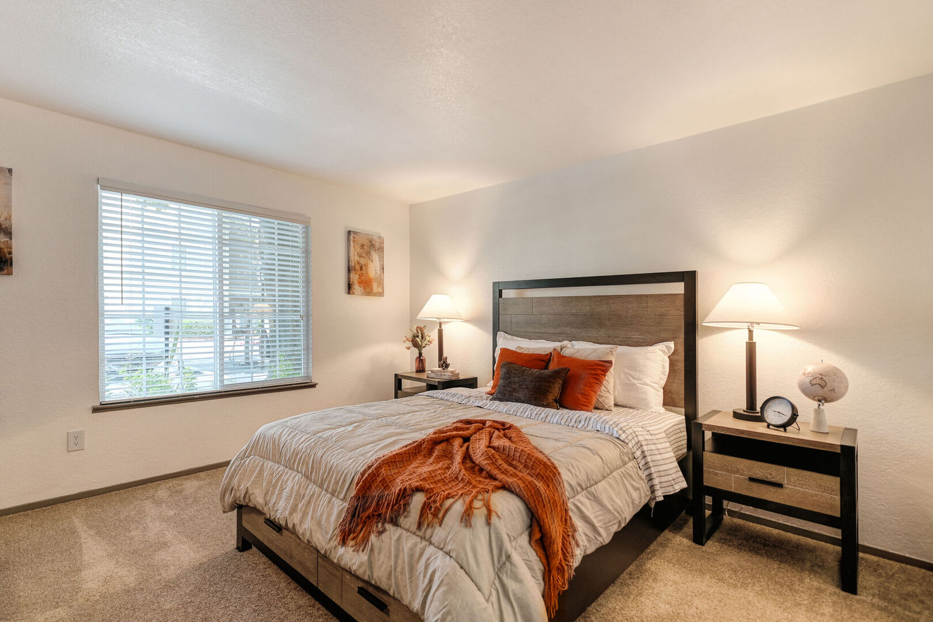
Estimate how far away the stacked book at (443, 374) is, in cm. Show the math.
Edge pixels: (425, 373), (459, 374)
Real size: about 31.3 cm
Size in the image = sqrt((459 - 425)^2 + (374 - 373)^2) = 34 px
Focal length: about 470 px
Depth = focal length * real size / size in the image = 470 * 31.3 / 34 = 432.7 cm
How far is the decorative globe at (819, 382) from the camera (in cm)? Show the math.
Edge pixels: (797, 382), (848, 382)
Real size: about 25.5 cm
Size in the image = 848 - 797 = 51 px
Depth = focal length * real size / size in the image = 470 * 25.5 / 51 = 235.0 cm
